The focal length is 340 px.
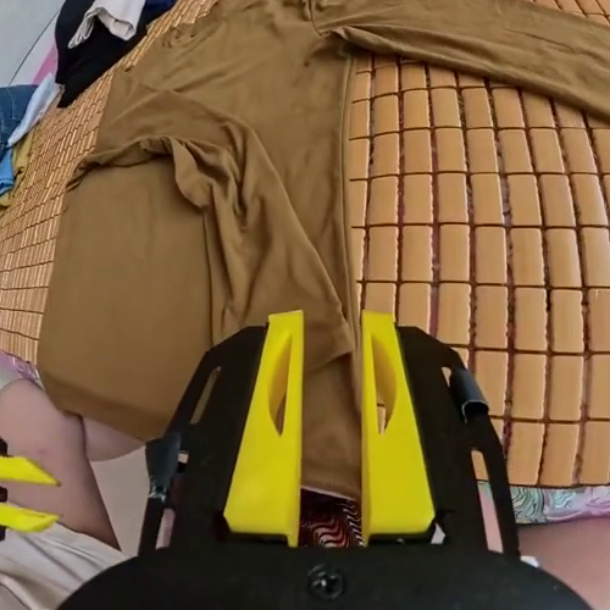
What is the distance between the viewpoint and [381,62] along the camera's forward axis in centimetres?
25.9

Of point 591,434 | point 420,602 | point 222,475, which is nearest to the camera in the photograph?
point 420,602

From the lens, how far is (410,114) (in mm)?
233

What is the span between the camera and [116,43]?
19.79 inches

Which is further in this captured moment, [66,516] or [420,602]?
[66,516]

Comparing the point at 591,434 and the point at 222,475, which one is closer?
the point at 222,475

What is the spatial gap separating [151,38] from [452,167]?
2.066 ft

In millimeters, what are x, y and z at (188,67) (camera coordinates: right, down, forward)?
(-165, -327, 396)

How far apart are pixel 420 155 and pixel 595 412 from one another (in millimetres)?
207

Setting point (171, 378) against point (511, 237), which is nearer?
point (511, 237)

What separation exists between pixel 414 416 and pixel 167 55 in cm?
60.6

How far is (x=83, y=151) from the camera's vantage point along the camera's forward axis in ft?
1.576

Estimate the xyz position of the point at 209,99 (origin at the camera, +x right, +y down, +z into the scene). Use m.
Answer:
(-0.113, -0.236, 0.348)

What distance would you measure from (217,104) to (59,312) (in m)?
0.330

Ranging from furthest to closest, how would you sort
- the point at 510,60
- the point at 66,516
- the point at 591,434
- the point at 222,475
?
the point at 66,516
the point at 510,60
the point at 591,434
the point at 222,475

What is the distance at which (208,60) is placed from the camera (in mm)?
380

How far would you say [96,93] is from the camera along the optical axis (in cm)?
52.6

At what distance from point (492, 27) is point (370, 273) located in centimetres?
26.2

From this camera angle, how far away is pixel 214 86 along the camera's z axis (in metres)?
0.353

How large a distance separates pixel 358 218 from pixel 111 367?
0.283 metres

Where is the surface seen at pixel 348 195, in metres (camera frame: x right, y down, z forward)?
(0.031, -0.080, 0.243)

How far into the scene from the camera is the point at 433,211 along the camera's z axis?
0.215 meters

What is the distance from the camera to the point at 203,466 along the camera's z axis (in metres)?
0.067
